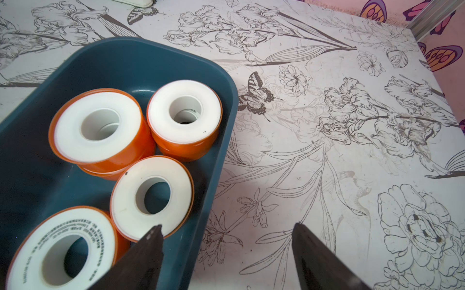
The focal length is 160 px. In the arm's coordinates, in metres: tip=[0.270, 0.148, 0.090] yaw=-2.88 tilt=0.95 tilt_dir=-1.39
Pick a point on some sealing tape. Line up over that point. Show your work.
Sealing tape: at (158, 168)
Where the gripper would land: (219, 234)
Error right in the picture ≈ -0.064 m
Error up in the picture ≈ 0.052 m
Picture right, in the arm's axes = (cos(yaw), sin(yaw)) = (cos(-2.88), sin(-2.88)) = (-0.966, -0.259)
Picture up, in the arm's axes = (-sin(yaw), cos(yaw)) = (0.259, -0.966)
Move = error right × picture right + error up × picture up = -0.064 × (-0.966, -0.259) + 0.052 × (0.259, -0.966) = (0.075, -0.034) m
Goal = tip + move = (0.270, 0.148) + (0.075, -0.034) = (0.345, 0.114) m
Length of the move = √(0.075² + (-0.034)²) = 0.082 m
Lined up before moving (within 0.02 m)? 0.082 ≥ 0.02, so no
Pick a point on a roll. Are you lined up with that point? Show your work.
Roll: at (184, 109)
Where the gripper would land: (219, 234)
Error right in the picture ≈ -0.046 m
Error up in the picture ≈ 0.112 m
Picture right, in the arm's axes = (cos(yaw), sin(yaw)) = (cos(-2.88), sin(-2.88)) = (-0.966, -0.259)
Picture up, in the arm's axes = (-sin(yaw), cos(yaw)) = (0.259, -0.966)
Move = error right × picture right + error up × picture up = -0.046 × (-0.966, -0.259) + 0.112 × (0.259, -0.966) = (0.073, -0.096) m
Goal = tip + move = (0.270, 0.148) + (0.073, -0.096) = (0.343, 0.052) m
Length of the move = √(0.073² + (-0.096)²) = 0.121 m
Lined up (within 0.02 m)? 0.121 ≥ 0.02, so no
